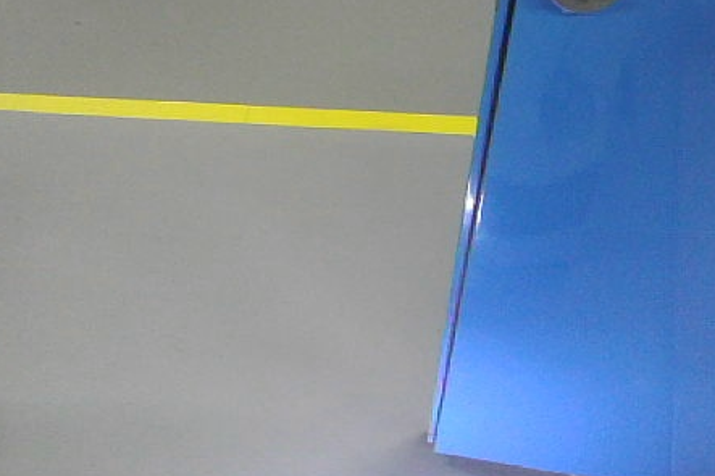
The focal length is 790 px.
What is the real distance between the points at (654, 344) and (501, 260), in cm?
23.0
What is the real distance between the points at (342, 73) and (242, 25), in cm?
31.0
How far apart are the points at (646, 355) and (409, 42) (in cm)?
114.1
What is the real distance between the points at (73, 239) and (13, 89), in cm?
48.8
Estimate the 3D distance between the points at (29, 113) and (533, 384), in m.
1.321
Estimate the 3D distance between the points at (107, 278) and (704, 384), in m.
1.061
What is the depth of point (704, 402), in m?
0.983
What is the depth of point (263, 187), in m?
1.623
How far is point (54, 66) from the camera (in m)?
1.869
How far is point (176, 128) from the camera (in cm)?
172.4
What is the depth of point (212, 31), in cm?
194.6
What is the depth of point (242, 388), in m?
1.353
